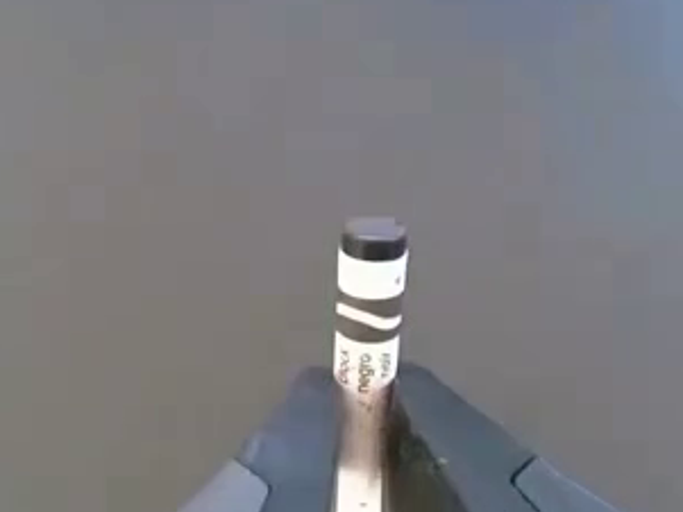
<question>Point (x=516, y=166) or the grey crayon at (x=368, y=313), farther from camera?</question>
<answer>Point (x=516, y=166) is further.</answer>
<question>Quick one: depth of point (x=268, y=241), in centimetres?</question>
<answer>The depth is 21.8 centimetres.</answer>
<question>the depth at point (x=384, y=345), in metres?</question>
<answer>0.097 metres from the camera.</answer>
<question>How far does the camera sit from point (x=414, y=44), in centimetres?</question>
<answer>Close to 23.7 centimetres.</answer>
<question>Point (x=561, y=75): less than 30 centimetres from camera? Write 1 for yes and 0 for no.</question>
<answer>1</answer>
